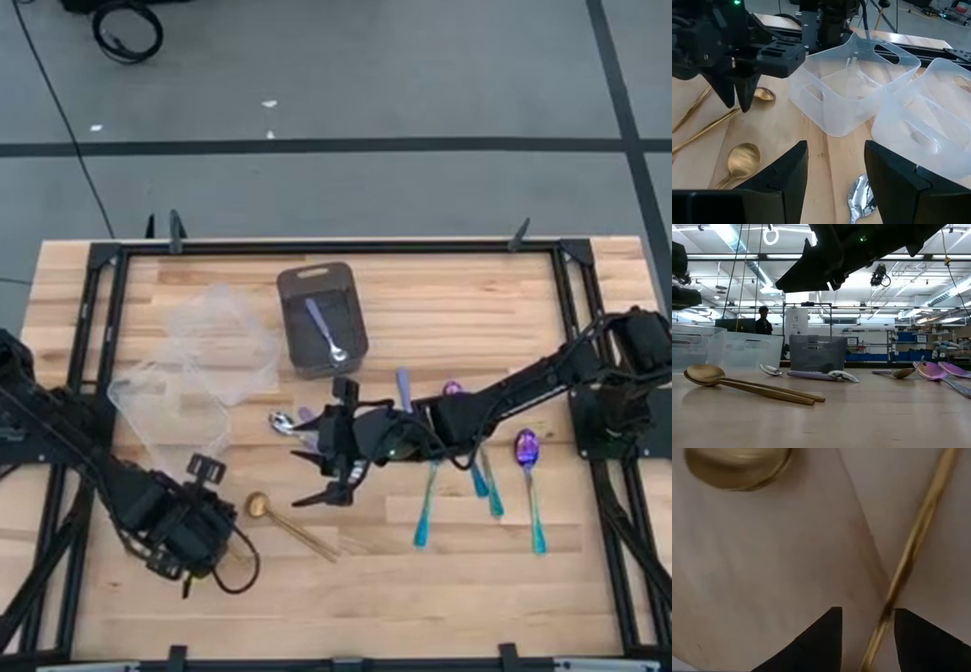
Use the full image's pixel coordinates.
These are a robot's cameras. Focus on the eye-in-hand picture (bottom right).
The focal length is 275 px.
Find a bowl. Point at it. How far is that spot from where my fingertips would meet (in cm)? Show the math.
Where the fingertips would meet: at (873, 623), depth ~ 11.0 cm
Bowl: at (740, 451), depth ~ 9.6 cm
Forward = object depth - fingertip depth = 9.6 - 11.0 = -1.4 cm
Right of the fingertips ~ -4.8 cm
Down from the fingertips ~ -6.3 cm
Distance = sqrt(forward**2 + right**2 + down**2) = sqrt((-1.4)**2 + (-4.8)**2 + (-6.3)**2) = 8.0 cm
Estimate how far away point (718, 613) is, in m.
0.138
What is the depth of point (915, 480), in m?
0.110
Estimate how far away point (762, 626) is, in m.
0.136
